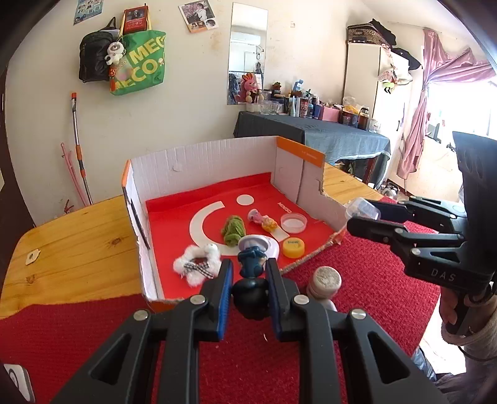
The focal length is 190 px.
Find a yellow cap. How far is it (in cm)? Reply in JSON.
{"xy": [294, 248], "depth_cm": 23.8}
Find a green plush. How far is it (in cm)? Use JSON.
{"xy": [234, 230], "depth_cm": 24.9}
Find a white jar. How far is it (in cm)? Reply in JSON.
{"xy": [325, 281], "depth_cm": 18.4}
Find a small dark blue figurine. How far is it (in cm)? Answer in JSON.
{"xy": [251, 259], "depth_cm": 11.5}
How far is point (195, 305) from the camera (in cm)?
7.4
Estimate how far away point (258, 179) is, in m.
0.386
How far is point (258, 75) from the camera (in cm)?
113.0
